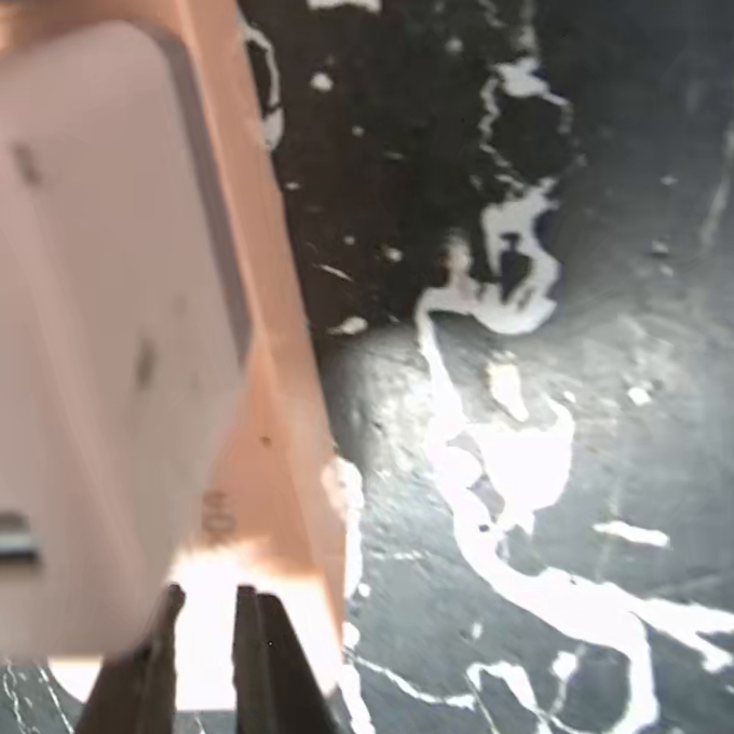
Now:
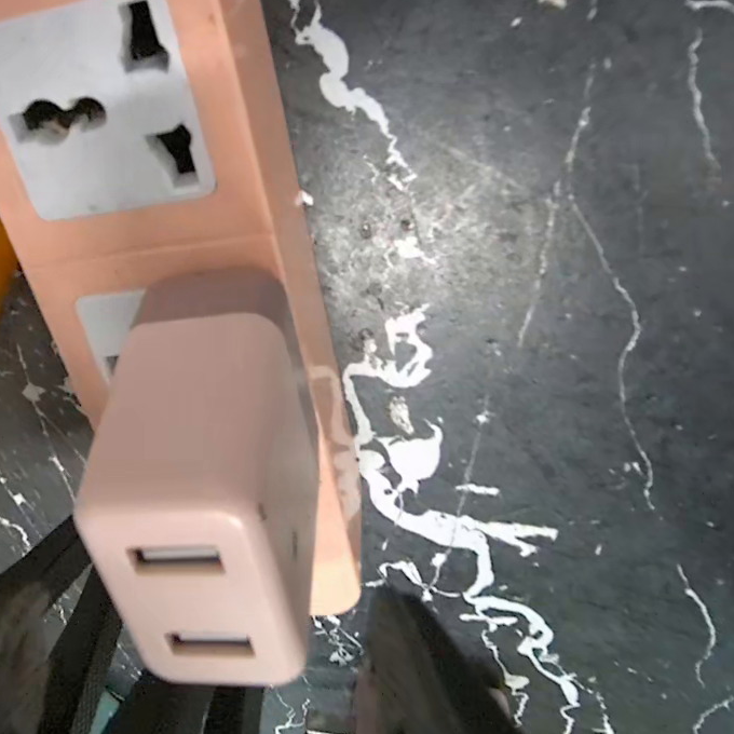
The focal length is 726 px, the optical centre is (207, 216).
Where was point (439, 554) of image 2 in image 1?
[566, 654]
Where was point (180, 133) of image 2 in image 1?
moved
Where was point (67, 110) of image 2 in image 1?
moved
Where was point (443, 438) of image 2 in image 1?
[575, 431]
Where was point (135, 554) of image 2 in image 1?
moved
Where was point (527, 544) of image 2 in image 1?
[716, 648]
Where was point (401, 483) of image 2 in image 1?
[504, 513]
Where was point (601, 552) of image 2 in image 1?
out of view
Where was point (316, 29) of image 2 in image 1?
out of view
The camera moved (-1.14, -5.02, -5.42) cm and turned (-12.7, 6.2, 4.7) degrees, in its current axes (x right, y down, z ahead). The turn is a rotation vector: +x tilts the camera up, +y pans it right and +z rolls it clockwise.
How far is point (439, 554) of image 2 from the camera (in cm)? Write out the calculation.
Match in image 1: (566, 654)
Lens distortion: small, but non-square pixels can throw off triangulation
Depth ≈ 20.0 cm
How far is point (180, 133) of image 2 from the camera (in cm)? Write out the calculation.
Match in image 1: it moved, so can't triangulate
Depth ≈ 11.6 cm
